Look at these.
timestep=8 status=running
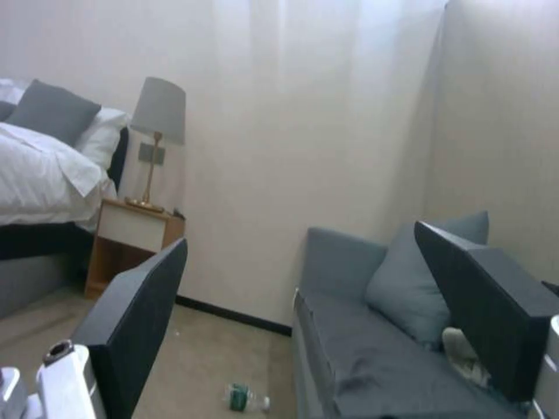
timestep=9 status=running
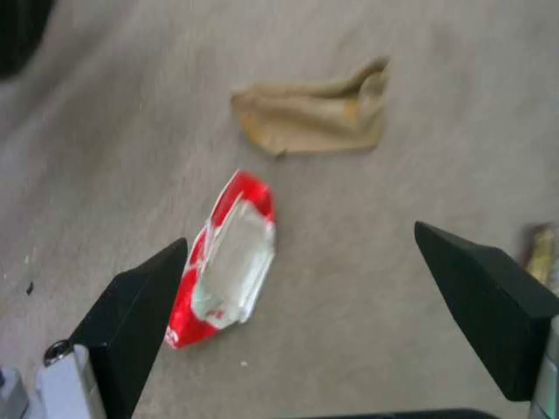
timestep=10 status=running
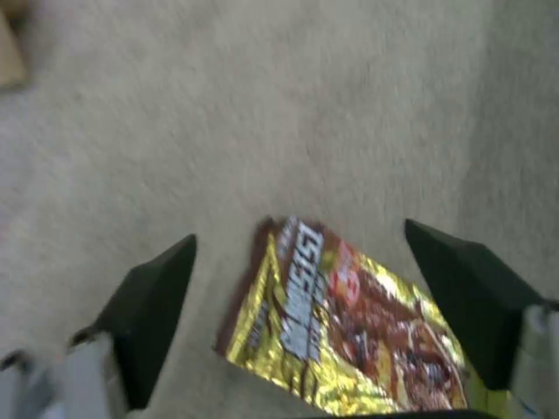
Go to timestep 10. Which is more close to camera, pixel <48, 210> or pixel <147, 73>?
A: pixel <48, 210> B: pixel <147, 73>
A
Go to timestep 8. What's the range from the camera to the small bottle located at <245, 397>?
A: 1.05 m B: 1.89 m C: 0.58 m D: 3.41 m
A
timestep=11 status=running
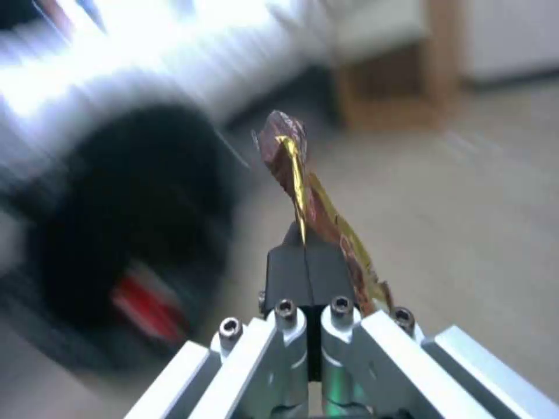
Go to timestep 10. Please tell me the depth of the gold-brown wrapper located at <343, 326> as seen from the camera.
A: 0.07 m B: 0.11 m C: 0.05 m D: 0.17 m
D
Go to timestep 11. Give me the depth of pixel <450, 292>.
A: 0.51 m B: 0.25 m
A
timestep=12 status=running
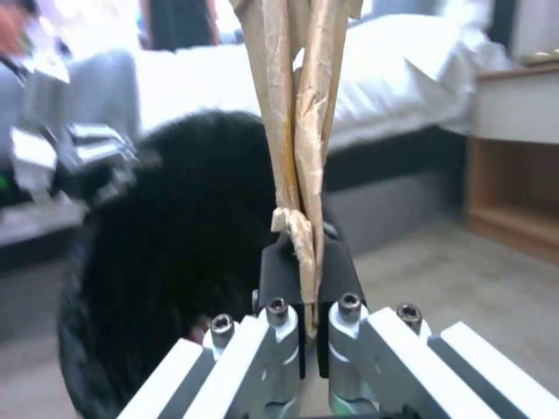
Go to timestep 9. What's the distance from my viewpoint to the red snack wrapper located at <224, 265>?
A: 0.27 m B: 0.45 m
A
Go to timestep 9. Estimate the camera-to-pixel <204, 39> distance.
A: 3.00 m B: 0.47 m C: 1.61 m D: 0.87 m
B
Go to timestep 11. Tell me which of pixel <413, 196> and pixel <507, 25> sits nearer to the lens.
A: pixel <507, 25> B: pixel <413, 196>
B
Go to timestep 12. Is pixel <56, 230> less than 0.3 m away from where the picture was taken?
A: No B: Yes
A
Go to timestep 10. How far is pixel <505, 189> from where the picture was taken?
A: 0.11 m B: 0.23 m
B
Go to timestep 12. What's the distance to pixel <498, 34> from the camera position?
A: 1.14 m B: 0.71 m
A
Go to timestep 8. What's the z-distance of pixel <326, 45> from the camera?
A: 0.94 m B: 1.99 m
B
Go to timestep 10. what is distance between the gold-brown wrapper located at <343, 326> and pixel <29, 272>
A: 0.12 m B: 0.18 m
B
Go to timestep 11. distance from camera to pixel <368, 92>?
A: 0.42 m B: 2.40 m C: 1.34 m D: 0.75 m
C
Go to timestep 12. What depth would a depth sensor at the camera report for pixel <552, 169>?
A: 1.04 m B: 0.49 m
A
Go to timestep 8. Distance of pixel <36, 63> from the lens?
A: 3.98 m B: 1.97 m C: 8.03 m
B
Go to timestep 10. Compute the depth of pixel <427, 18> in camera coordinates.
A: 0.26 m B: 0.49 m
A
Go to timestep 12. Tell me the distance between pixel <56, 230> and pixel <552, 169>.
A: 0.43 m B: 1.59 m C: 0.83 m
B
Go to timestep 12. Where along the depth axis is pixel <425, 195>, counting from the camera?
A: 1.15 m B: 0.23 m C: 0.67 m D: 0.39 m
A
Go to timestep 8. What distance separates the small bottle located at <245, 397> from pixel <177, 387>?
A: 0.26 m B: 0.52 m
A
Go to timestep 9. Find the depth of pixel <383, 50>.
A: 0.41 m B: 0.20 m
A
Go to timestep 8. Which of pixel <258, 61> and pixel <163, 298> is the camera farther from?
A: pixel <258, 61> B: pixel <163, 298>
A
